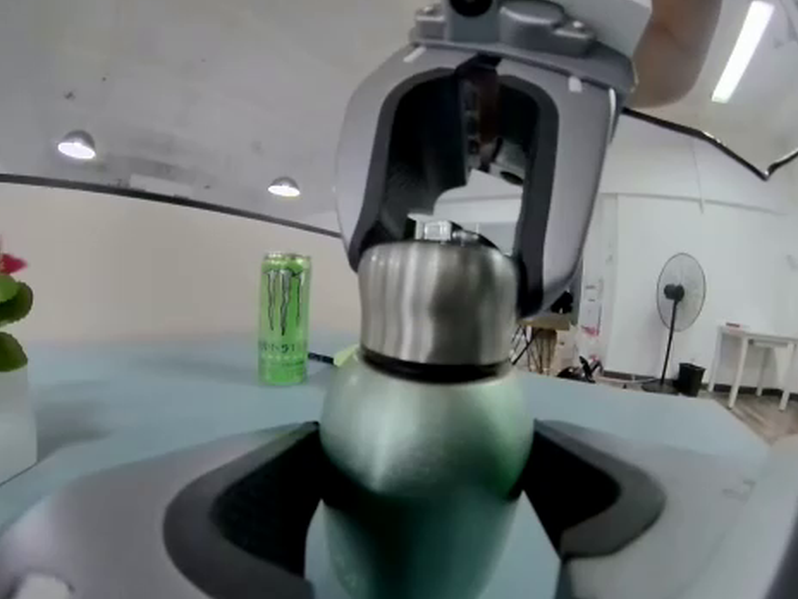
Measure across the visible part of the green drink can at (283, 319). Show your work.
Actual size ~ 4.9 cm
Edge pixels: (260, 318), (307, 320)
Size in pixels = sqrt((307 - 260)**2 + (320 - 318)**2) = 47 px
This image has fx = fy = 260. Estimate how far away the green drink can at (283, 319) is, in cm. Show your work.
Distance = focal length * actual size / size in pixels = 260 * 4.9 / 47 = 27.1 cm
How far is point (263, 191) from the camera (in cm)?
522.1
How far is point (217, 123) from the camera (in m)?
3.196
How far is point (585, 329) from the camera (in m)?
2.952
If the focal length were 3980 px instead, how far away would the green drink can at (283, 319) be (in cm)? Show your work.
Distance = focal length * actual size / size in pixels = 3980 * 4.9 / 47 = 414.9 cm
